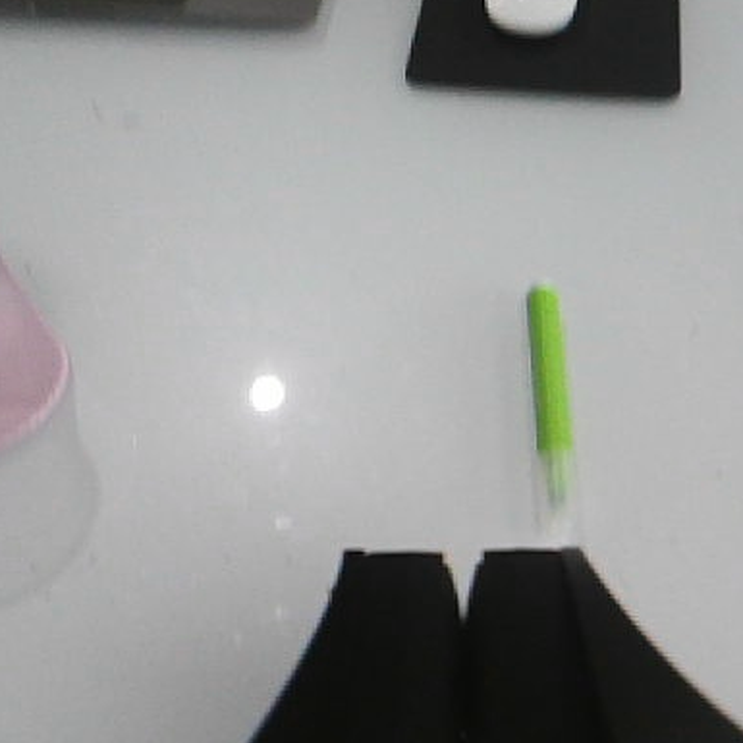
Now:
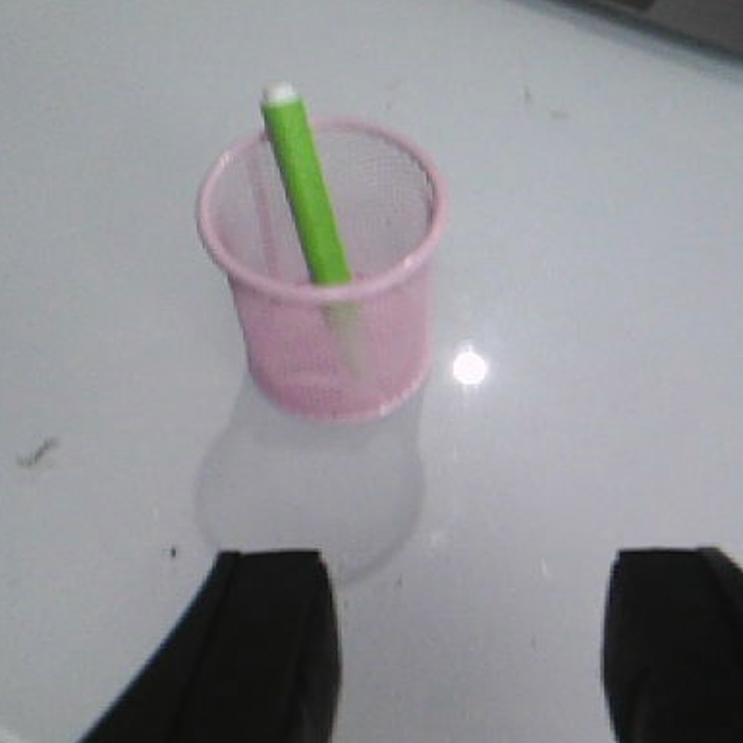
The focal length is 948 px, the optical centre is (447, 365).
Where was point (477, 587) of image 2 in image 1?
[166, 536]
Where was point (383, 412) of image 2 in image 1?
[35, 422]
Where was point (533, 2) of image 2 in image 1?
[81, 30]
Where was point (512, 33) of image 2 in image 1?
[68, 62]
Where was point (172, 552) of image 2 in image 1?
out of view
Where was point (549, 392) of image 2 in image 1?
[187, 354]
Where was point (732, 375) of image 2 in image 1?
[340, 285]
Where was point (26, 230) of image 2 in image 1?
out of view
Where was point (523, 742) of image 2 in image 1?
[239, 640]
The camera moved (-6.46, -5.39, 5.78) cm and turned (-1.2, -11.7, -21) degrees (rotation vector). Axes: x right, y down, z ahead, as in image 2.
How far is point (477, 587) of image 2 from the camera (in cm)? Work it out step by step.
In image 1: (166, 536)
Lens distortion: small
Without the rotation = (166, 536) rotated by (1.2, 11.7, 21) degrees = (327, 436)
Parallax in y = 436 - 587 = -151 px
Pixels from centre = 436 - 365 = 71 px
Depth = (focal length × move down - pixels from centre × move ahead) / parallax = (948 × (-5.39) - 71 × 5.78) / (-151) = (-5109.72 - 410.38) / (-151) = -5520.1 / (-151) = 36.6 cm
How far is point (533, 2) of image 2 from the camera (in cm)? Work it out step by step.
In image 1: (81, 30)
Lens distortion: small
Without the rotation = (81, 30) rotated by (1.2, 11.7, 21) degrees = (424, -49)
Parallax in x = 424 - 533 = -109 px
Pixels from centre = 424 - 447 = -23 px
Depth = (focal length × move right - pixels from centre × move ahead) / parallax = (948 × (-6.46) - (-23) × 5.78) / (-109) = (-6124.08 - (-132.94)) / (-109) = -5991.14 / (-109) = 55.0 cm
